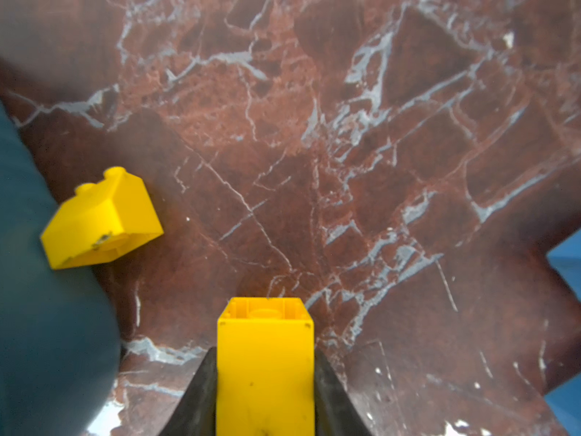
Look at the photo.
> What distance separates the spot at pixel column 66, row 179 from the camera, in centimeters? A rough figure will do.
roughly 12 cm
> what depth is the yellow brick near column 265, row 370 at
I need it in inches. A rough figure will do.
roughly 3 in
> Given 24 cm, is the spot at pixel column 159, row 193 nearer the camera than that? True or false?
true
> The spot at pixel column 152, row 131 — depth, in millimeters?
roughly 118 mm
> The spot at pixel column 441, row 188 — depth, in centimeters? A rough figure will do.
roughly 12 cm
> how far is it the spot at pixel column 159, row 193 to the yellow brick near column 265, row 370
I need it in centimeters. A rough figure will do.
roughly 9 cm
